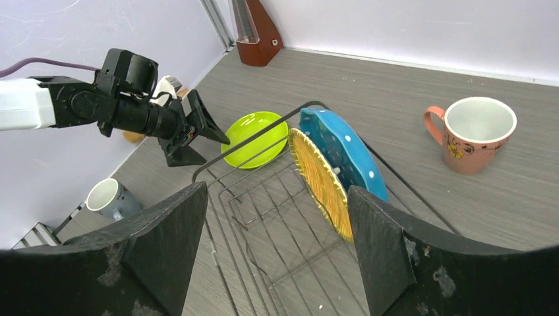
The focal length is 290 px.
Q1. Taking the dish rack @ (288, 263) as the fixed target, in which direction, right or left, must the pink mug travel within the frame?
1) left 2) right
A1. 1) left

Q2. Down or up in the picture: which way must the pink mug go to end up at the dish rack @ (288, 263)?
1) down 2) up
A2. 1) down

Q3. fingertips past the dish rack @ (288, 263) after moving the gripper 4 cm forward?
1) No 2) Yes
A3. 1) No

